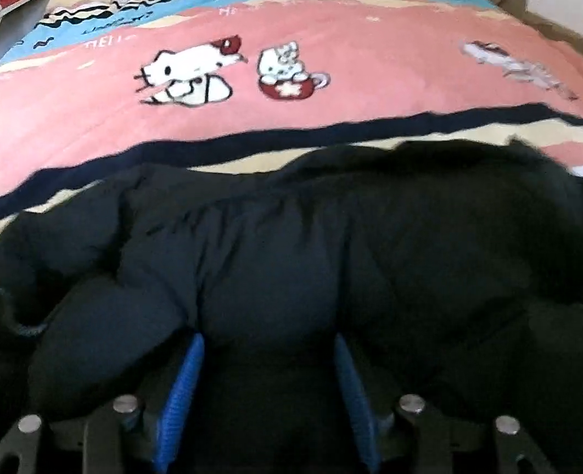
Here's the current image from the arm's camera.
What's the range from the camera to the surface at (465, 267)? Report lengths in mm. I'd say 109 millimeters.
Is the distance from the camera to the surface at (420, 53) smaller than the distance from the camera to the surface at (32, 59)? Yes.
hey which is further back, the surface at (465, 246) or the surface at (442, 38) It would be the surface at (442, 38).
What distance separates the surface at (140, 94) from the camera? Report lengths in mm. Roughly 328 millimeters from the viewpoint.
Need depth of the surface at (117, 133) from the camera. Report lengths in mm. Around 275 millimeters.
